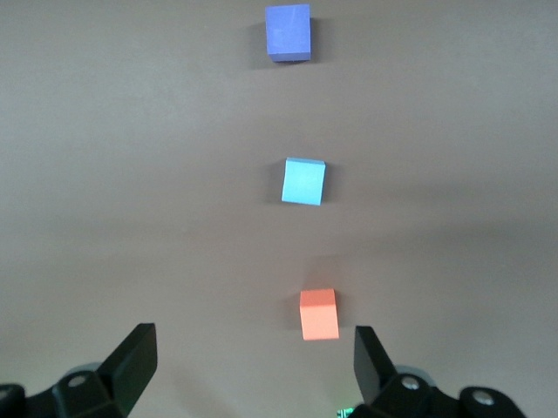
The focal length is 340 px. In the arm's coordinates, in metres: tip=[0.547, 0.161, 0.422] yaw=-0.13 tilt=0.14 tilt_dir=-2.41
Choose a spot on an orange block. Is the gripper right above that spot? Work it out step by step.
Orange block: at (318, 309)
Spot straight below the gripper: (293, 196)
Offset right in the picture ≈ 0.042 m
Offset up in the picture ≈ -0.194 m
Picture right, in the arm's axes = (cos(yaw), sin(yaw)) = (cos(-0.13), sin(-0.13)) = (0.992, -0.130)
Picture up, in the arm's axes = (-sin(yaw), cos(yaw)) = (0.130, 0.992)
Move = offset right · picture right + offset up · picture up = 0.042 · (0.992, -0.130) + (-0.194) · (0.130, 0.992) = (0.016, -0.198) m
Target = tip + move = (0.547, 0.161) + (0.016, -0.198) = (0.563, -0.037) m
Distance to move = √(0.016² + (-0.198)²) = 0.199 m
Lined up (within 0.02 m)? 0.199 ≥ 0.02, so no
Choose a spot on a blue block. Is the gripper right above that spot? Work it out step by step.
Blue block: at (288, 22)
Spot straight below the gripper: (293, 196)
Offset right in the picture ≈ -0.006 m
Offset up in the picture ≈ 0.240 m
Picture right, in the arm's axes = (cos(yaw), sin(yaw)) = (cos(-0.13), sin(-0.13)) = (0.992, -0.130)
Picture up, in the arm's axes = (-sin(yaw), cos(yaw)) = (0.130, 0.992)
Move = offset right · picture right + offset up · picture up = -0.006 · (0.992, -0.130) + 0.240 · (0.130, 0.992) = (0.025, 0.239) m
Target = tip + move = (0.547, 0.161) + (0.025, 0.239) = (0.572, 0.400) m
Distance to move = √(0.025² + 0.239²) = 0.240 m
Lined up (within 0.02 m)? 0.240 ≥ 0.02, so no
